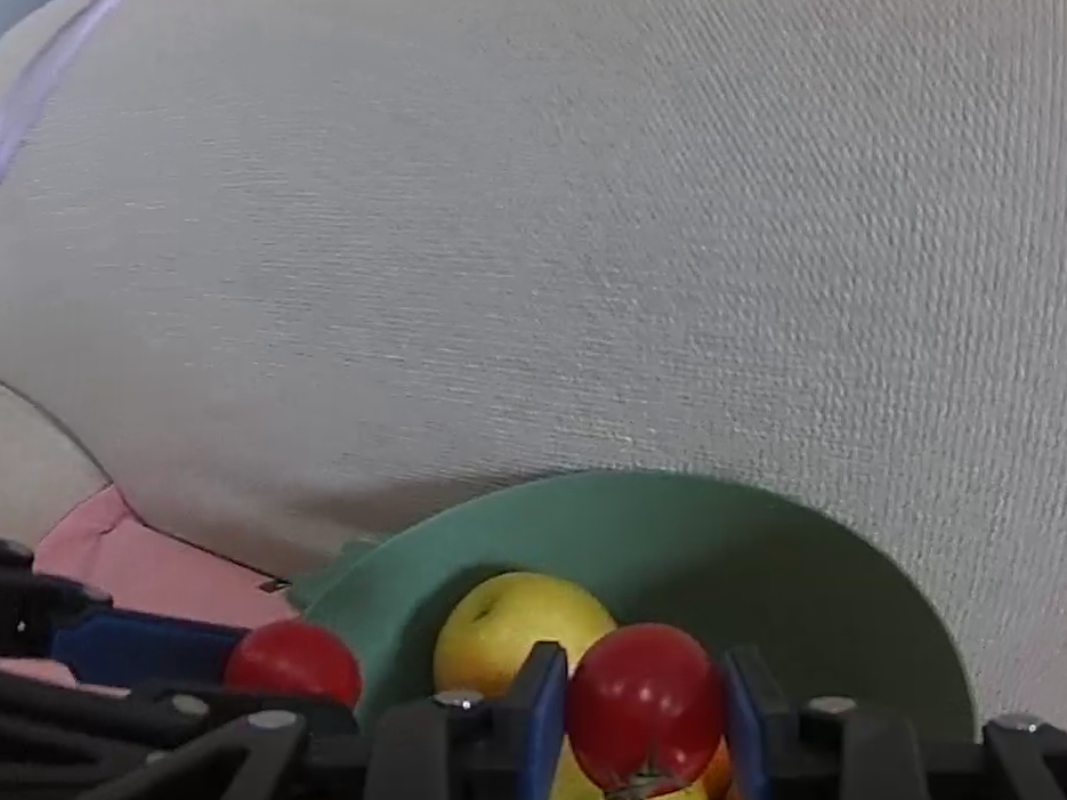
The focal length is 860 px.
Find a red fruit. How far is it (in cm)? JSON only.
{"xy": [644, 701], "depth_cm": 12.8}
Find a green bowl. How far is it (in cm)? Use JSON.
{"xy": [726, 562], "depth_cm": 27.6}
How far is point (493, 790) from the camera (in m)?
0.094
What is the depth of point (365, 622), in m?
0.259
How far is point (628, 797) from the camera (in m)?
0.129
